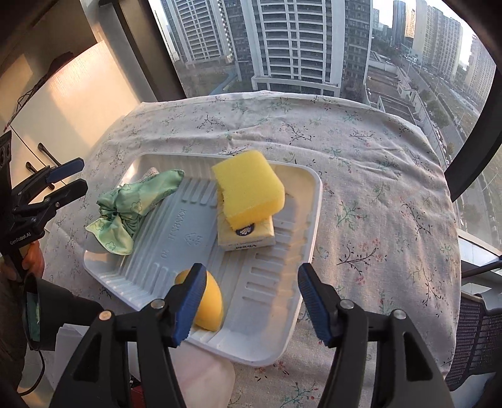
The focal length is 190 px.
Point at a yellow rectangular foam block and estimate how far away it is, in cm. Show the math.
Position in the image: (251, 189)
Edge pixels: (223, 197), (277, 177)
Size in pixels = √((277 − 223)² + (197 − 177)²) = 58 px
Actual size ≈ 5.1 cm
Depth = focal length × actual size / size in pixels = 190 × 5.1 / 58 = 16.7 cm
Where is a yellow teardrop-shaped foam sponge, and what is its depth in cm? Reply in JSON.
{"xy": [210, 312], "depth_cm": 14.3}
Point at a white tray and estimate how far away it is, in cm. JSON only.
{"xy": [257, 281], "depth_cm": 17.9}
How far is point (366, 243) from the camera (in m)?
0.178
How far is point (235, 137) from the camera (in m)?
0.273
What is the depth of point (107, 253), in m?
0.220
